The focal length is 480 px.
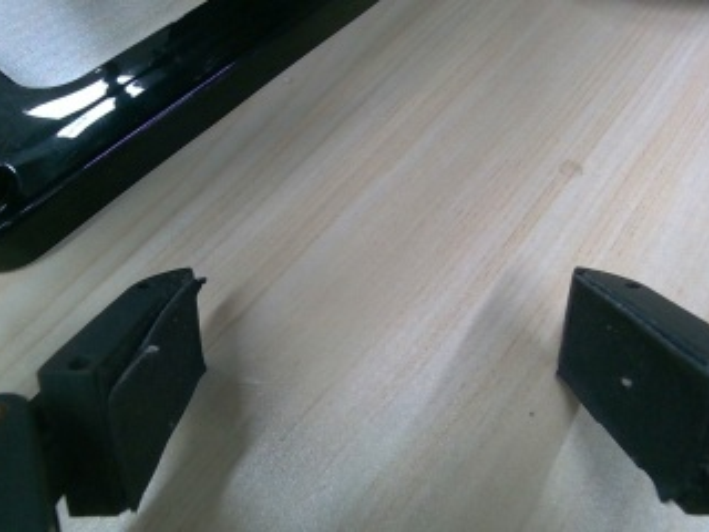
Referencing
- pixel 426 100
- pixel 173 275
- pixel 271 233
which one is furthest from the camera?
pixel 426 100

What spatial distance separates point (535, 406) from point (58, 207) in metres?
0.115

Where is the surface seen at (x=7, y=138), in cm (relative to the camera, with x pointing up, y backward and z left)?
(3.1, -11.2, 8.4)

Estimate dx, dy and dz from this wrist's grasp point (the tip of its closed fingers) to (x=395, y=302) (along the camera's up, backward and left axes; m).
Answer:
(-0.001, 0.003, -0.004)

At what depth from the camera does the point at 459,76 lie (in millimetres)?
149

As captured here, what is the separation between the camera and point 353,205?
0.405ft

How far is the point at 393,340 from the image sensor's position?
0.349ft

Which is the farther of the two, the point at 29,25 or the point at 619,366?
the point at 29,25

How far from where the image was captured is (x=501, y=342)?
4.22 inches

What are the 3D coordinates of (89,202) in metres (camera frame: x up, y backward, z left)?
(0.016, -0.115, 0.065)

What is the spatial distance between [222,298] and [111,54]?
95 mm

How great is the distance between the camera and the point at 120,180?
0.391ft

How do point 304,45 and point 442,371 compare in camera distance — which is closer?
point 442,371

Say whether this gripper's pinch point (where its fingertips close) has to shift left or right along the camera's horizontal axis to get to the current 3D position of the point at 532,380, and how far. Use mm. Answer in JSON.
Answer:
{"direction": "right", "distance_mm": 33}

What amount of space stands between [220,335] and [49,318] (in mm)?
39

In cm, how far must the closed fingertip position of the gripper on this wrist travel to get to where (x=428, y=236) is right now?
2.1

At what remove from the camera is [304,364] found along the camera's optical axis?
103mm

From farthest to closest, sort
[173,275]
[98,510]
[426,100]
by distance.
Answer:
[426,100] > [173,275] > [98,510]

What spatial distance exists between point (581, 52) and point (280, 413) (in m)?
0.145

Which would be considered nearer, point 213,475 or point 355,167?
point 213,475

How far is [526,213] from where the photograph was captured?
0.125 meters

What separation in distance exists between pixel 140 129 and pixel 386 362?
8.3cm

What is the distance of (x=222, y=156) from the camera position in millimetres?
129

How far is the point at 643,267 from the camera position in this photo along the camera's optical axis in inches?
4.65

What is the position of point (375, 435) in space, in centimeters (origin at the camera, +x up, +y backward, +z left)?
(-3.4, -9.6, -0.4)

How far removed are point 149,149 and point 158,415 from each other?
76 millimetres

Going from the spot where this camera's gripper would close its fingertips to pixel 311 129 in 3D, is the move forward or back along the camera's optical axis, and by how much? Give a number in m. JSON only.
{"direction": "forward", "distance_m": 0.022}
